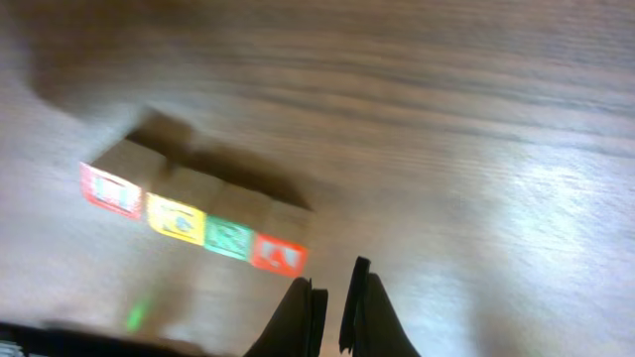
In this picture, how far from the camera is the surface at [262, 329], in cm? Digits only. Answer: 30.3
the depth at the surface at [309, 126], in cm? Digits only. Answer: 17.0
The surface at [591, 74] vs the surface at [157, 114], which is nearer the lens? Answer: surface at [591, 74]
